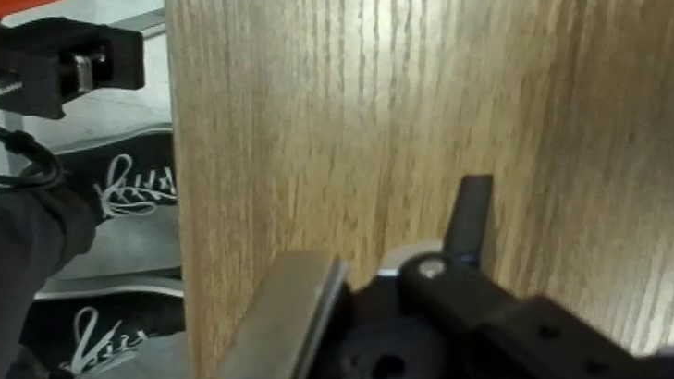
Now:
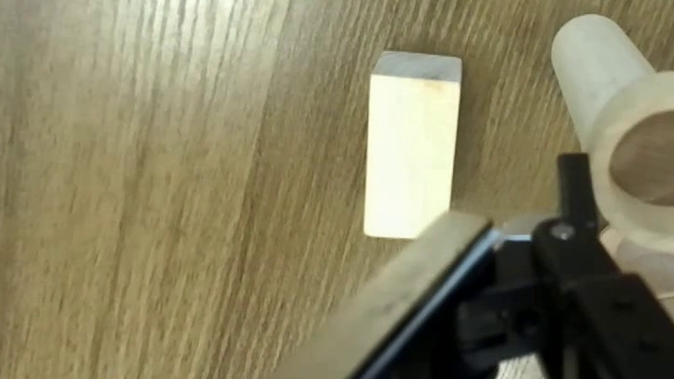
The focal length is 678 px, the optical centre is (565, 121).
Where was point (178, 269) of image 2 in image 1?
[484, 95]
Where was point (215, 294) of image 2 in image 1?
[536, 133]
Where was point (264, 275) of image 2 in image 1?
[606, 95]
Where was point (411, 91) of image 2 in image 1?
out of view
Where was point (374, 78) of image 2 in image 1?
out of view
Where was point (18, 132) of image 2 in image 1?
out of view
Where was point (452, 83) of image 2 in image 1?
out of view
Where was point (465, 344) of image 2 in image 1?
on the gripper
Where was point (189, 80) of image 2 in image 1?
out of view
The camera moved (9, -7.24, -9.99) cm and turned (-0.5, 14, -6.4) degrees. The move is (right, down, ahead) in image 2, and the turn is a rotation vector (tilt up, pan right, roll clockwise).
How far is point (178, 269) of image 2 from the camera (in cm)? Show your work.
In image 1: (484, 95)
Lens distortion: small
Without the rotation = (484, 95) rotated by (0.5, -14, 6.4) degrees = (312, 68)
Parallax in y = 68 - 269 = -201 px
Pixels from centre = 68 - 121 = -53 px
Depth = (focal length * move down - pixels from centre * move ahead) / parallax = (678 * (-7.24) - (-53) * (-9.99)) / (-201) = (-4908.72 - 529.47) / (-201) = -5438.19 / (-201) = 27.1 cm
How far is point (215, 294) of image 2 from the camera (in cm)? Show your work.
In image 1: (536, 133)
Lens distortion: small
Without the rotation = (536, 133) rotated by (0.5, -14, 6.4) degrees = (364, 114)
Parallax in y = 114 - 294 = -180 px
Pixels from centre = 114 - 121 = -7 px
Depth = (focal length * move down - pixels from centre * move ahead) / parallax = (678 * (-7.24) - (-7) * (-9.99)) / (-180) = (-4908.72 - 69.93) / (-180) = -4978.65 / (-180) = 27.7 cm
